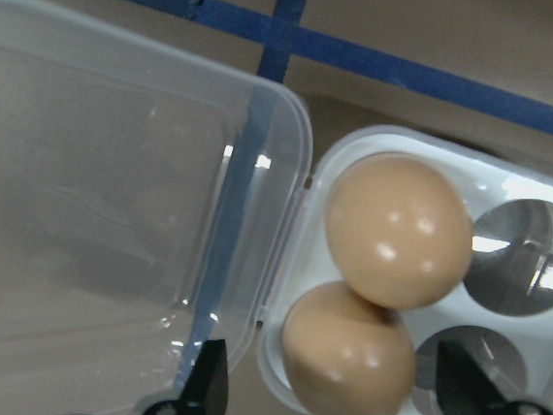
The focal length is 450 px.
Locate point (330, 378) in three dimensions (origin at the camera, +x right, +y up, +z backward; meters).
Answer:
(0.016, -0.051, -0.133)

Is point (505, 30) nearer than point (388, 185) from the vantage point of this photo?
No

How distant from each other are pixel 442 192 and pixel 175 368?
136 mm

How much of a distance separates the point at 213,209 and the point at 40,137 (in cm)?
7.3

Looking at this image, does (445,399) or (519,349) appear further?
(519,349)

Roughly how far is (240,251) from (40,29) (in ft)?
0.37

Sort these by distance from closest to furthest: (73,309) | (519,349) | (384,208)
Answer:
(384,208), (519,349), (73,309)

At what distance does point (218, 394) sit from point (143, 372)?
80 millimetres

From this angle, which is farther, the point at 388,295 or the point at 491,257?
the point at 491,257

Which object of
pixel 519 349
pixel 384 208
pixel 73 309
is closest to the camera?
pixel 384 208

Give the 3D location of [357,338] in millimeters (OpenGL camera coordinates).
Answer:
(24, -39, -131)

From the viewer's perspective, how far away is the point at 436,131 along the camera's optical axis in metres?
0.17

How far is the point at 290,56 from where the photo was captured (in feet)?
0.55

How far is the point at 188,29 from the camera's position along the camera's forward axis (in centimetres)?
16.9

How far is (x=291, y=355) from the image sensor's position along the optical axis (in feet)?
0.47

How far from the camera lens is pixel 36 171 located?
0.18m

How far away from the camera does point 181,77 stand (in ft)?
0.56

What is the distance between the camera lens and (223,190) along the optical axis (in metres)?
0.18

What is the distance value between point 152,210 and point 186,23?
0.239 ft

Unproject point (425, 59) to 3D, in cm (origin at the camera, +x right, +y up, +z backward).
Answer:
(5.5, 5.5, -16.6)

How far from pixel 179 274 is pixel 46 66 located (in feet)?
0.31

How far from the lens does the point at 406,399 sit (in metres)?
0.14

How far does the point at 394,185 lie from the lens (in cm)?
12.5
